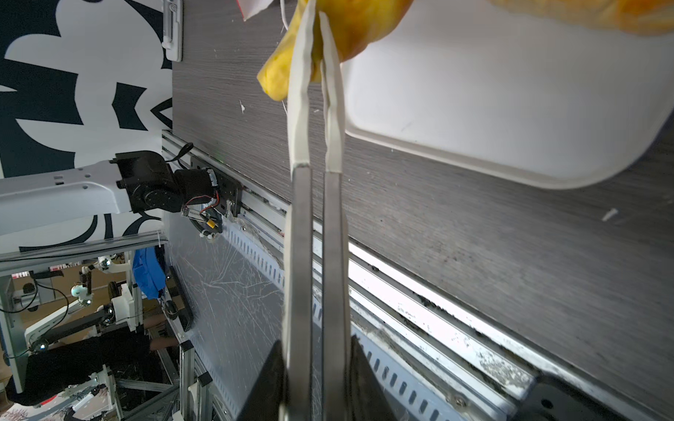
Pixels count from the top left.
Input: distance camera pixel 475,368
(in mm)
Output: 223
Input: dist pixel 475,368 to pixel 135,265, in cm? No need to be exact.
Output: 107
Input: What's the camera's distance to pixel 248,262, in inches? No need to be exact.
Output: 17
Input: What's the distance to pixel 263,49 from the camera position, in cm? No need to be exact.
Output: 34
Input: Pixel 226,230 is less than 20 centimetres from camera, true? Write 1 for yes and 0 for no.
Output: 0
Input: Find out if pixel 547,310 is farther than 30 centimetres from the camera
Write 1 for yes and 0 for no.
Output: 0
